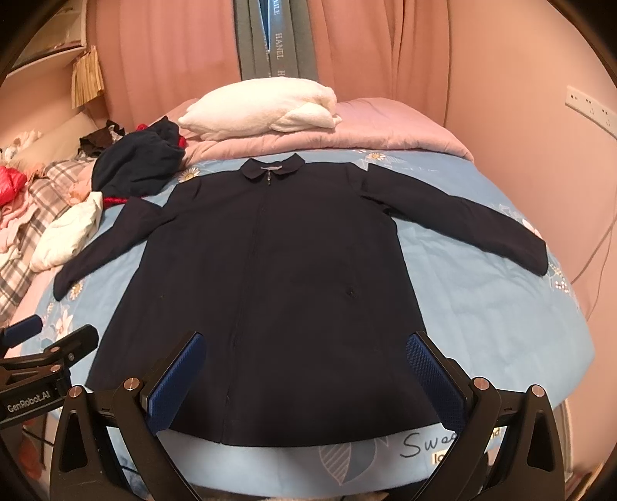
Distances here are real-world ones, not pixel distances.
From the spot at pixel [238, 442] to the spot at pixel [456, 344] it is 24.3 centimeters.
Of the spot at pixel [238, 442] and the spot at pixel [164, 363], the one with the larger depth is the spot at pixel [238, 442].
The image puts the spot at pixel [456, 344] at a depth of 22.2 centimeters.
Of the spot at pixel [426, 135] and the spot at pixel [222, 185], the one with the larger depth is the spot at pixel [426, 135].
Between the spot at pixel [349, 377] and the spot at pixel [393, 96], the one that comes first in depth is the spot at pixel [349, 377].
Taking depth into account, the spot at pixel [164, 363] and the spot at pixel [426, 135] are 78.0 centimeters apart.
